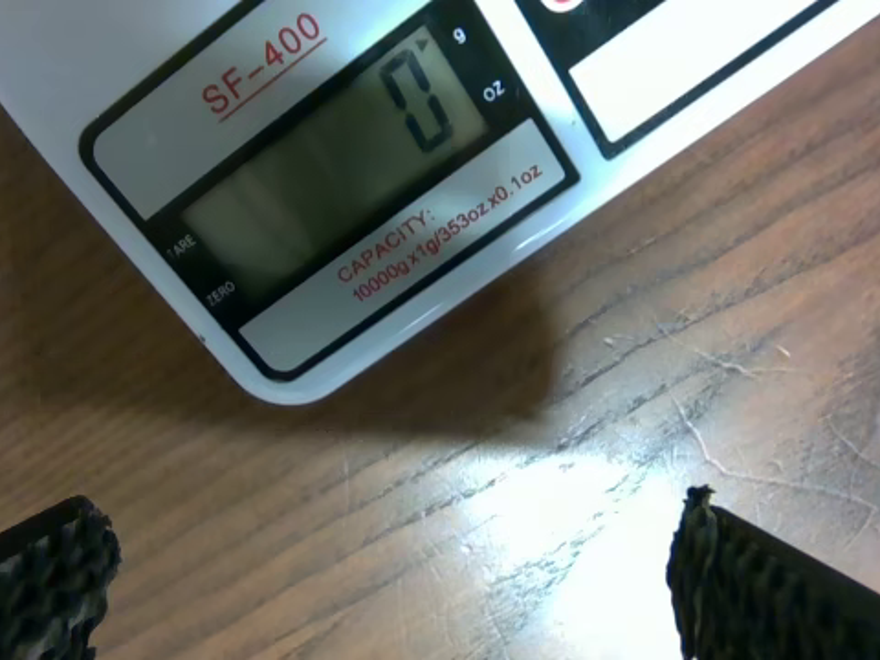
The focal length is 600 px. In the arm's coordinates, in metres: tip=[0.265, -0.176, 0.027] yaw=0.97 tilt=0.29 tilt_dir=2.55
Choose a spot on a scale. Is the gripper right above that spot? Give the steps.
Scale: at (325, 154)
Going straight down, the gripper lands at: (392, 455)
Gap right in the picture: about -0.011 m
Gap up in the picture: about 0.063 m
Picture right, in the arm's axes = (cos(yaw), sin(yaw)) = (cos(0.97), sin(0.97)) = (0.565, 0.825)
Picture up, in the arm's axes = (-sin(yaw), cos(yaw)) = (-0.825, 0.565)
Move = gap right * picture right + gap up * picture up = -0.011 * (0.565, 0.825) + 0.063 * (-0.825, 0.565) = (-0.058, 0.027) m
Goal = tip + move = (0.265, -0.176) + (-0.058, 0.027) = (0.207, -0.149) m
Distance to move = sqrt((-0.058)^2 + 0.027^2) = 0.064 m
Lined up (within 0.02 m)? 0.064 >= 0.02, so no
